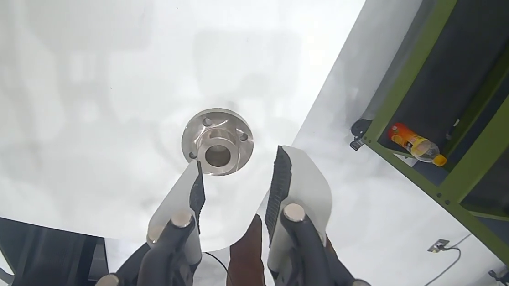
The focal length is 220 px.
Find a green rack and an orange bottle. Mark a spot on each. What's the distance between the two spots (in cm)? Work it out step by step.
Green rack: at (418, 47), depth ≈ 62.5 cm
Orange bottle: at (416, 146), depth ≈ 66.5 cm
Offset across the image ≈ 30.2 cm
Depth offset = 66.5 - 62.5 = 4.0 cm
Distance = √(offset across the image² + depth offset²) = √(30.2² + 4.0²) = 30.5 cm
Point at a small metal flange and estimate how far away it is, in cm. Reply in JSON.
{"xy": [215, 148], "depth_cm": 15.6}
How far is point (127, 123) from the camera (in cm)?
16.5
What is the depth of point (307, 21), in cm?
13.6
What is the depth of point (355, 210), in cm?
112.8
